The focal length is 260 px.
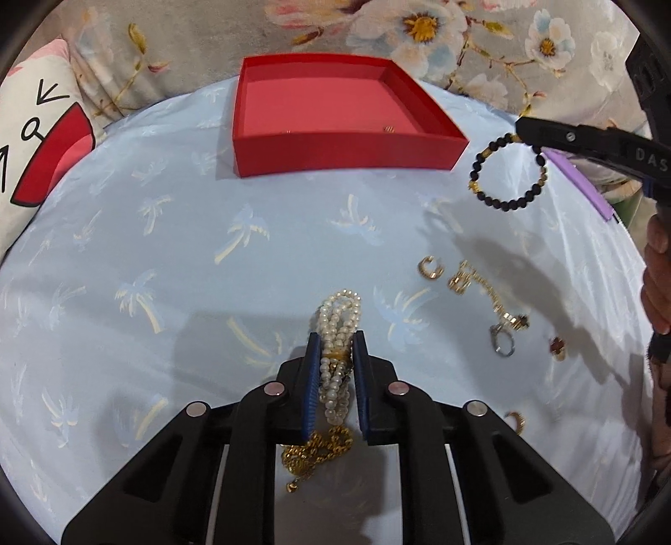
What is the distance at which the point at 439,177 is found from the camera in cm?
25.5

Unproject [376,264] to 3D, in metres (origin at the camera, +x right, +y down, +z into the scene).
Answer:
(0.028, -0.005, 0.174)

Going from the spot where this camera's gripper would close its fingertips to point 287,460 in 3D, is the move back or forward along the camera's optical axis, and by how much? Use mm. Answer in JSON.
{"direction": "back", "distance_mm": 34}

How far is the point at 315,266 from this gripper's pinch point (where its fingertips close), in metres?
0.055

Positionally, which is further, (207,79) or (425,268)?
(207,79)

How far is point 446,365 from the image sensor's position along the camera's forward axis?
0.442 ft

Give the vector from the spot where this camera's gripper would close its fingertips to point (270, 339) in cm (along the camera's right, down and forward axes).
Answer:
(-3.5, 0.2, 0.4)

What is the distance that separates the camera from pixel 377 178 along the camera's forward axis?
237 mm

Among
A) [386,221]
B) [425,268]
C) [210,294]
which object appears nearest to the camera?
[210,294]

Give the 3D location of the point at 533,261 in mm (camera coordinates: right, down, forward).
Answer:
(193, -10, 198)

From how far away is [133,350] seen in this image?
11.5cm

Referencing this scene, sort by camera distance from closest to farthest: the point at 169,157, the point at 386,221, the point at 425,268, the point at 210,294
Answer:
1. the point at 210,294
2. the point at 425,268
3. the point at 386,221
4. the point at 169,157

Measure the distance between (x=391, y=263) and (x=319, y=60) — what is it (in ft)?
1.177

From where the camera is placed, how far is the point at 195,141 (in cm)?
24.6

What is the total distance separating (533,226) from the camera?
0.234 meters

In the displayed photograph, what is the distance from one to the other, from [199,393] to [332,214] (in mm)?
156

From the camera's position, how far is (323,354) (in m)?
0.117

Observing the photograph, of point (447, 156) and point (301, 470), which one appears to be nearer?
point (301, 470)

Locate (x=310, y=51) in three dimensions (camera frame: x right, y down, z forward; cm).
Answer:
(-4.2, -37.2, 31.6)

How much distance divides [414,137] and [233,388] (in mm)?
250

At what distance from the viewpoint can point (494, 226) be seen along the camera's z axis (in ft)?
0.721

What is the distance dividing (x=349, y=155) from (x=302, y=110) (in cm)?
12.7

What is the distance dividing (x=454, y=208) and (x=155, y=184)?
30.1cm

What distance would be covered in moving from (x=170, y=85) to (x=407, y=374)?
52.7 cm

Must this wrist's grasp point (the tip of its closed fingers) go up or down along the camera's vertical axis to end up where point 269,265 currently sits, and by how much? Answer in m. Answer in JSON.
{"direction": "up", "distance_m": 0.039}

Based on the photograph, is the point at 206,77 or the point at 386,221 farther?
the point at 206,77

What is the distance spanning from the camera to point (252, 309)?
0.144 metres
